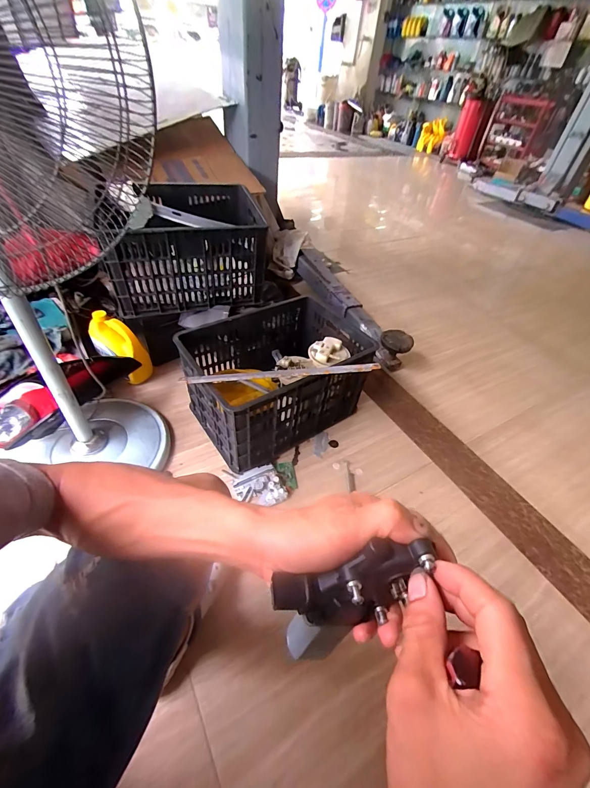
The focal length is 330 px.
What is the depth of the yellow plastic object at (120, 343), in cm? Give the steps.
Edge pixels: (91, 316), (151, 377)
Real size ≈ 27.0 cm
Size in pixels = √((151 - 91)² + (377 - 316)²) = 86 px
Distance = focal length × real size / size in pixels = 330 × 27.0 / 86 = 103.6 cm
